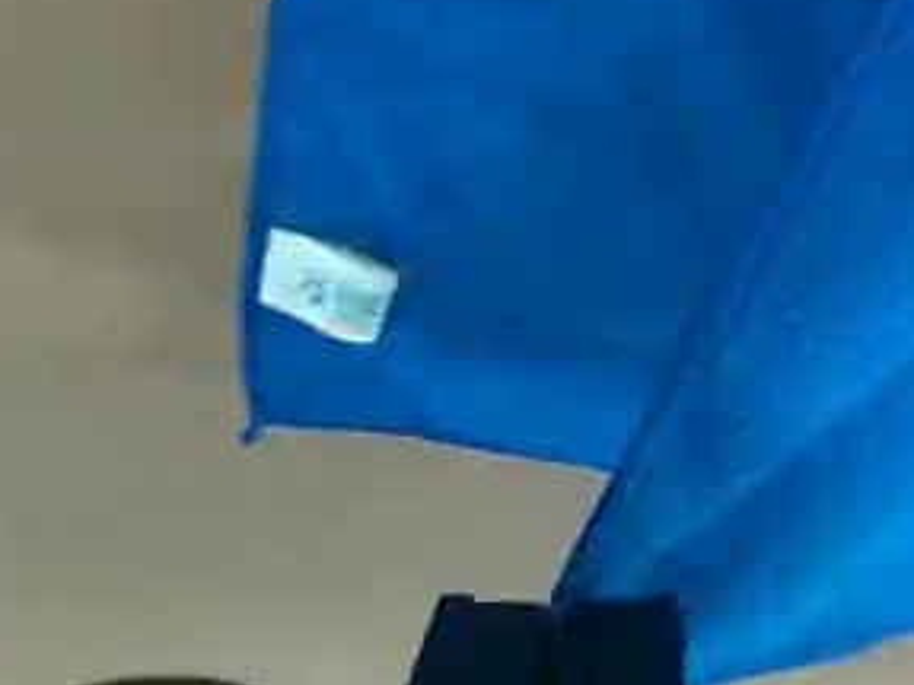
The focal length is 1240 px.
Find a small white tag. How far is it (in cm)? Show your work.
Pixel: (332, 285)
Opposite edges: (262, 268), (389, 310)
Size in the image = sqrt((389 - 262)**2 + (310 - 268)**2) = 134 px
Physical size ~ 3.4 cm
Distance = focal length * physical size / size in the image = 1240 * 3.4 / 134 = 31.5 cm
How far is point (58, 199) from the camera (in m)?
0.311
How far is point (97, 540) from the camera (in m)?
0.364
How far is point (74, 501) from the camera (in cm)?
35.7
